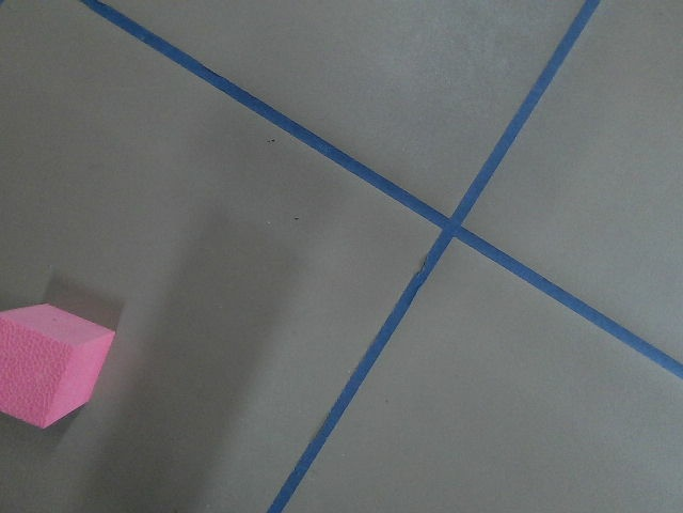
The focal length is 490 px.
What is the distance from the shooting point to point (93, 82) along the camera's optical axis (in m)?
0.388

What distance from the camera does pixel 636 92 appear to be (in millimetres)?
397

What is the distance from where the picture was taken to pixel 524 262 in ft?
1.304

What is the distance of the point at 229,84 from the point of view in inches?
15.36

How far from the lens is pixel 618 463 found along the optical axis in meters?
0.402

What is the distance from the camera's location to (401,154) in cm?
39.4

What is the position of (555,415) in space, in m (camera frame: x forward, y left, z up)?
(0.400, -0.173, -0.130)

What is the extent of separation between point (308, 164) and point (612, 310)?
0.892ft

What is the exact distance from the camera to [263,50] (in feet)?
1.281

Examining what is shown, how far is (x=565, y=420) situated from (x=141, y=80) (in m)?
0.435

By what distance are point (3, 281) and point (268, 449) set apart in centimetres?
24.9

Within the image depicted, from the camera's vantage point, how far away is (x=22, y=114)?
388 mm

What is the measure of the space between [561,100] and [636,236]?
0.125m

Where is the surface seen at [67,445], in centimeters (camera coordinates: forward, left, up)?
(39.3, 22.0, -15.2)

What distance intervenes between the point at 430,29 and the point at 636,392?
1.107ft

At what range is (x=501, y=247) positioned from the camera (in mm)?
397

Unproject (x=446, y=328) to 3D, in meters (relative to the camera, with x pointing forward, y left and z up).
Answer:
(0.397, -0.083, -0.059)

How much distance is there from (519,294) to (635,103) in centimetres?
18.0
